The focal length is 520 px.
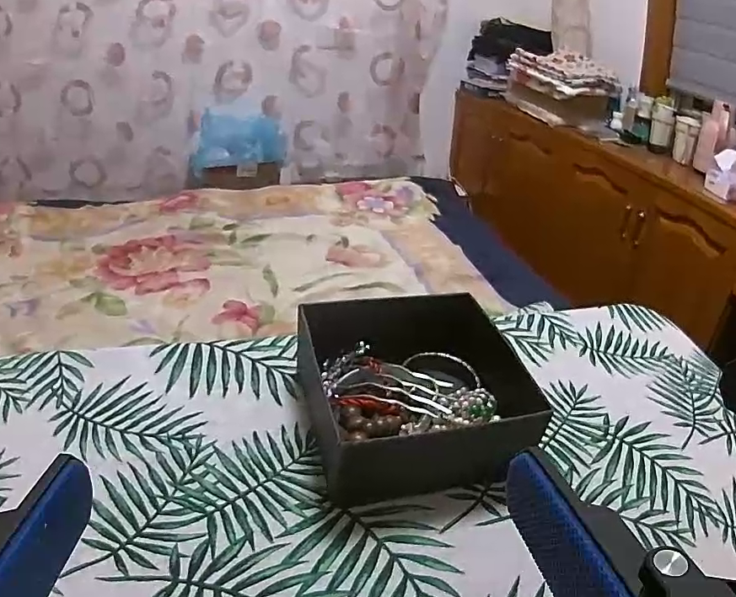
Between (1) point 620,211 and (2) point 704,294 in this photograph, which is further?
(1) point 620,211

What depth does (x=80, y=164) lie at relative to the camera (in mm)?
1825

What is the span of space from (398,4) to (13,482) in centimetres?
217.4

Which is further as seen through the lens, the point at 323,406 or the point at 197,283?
the point at 197,283

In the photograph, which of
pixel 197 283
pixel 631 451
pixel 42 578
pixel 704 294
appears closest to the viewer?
pixel 42 578

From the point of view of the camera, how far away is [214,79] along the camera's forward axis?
1884 mm

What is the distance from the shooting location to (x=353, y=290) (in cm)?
105.2

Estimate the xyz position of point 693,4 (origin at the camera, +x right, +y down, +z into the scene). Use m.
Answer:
(1.245, -1.074, 1.411)

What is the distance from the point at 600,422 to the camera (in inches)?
14.00

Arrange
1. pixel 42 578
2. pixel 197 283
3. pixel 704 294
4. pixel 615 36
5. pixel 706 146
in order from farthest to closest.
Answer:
pixel 615 36
pixel 706 146
pixel 704 294
pixel 197 283
pixel 42 578

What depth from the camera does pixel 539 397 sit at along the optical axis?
29.3 cm

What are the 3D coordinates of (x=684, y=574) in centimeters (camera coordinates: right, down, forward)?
(5.3, 4.3, 6.3)

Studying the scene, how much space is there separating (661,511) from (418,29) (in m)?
2.141

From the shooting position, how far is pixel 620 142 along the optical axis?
1572 millimetres

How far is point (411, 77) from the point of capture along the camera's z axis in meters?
2.103

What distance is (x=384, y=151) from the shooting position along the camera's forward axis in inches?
87.45

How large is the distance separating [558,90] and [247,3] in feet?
3.989

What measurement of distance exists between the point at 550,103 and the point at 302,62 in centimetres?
99.5

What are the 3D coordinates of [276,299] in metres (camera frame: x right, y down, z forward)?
(-0.179, 0.002, 1.003)

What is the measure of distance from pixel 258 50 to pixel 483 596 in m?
2.071

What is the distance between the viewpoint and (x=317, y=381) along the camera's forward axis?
0.292 metres

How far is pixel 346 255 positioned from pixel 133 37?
132.5cm

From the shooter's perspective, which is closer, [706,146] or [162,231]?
[162,231]
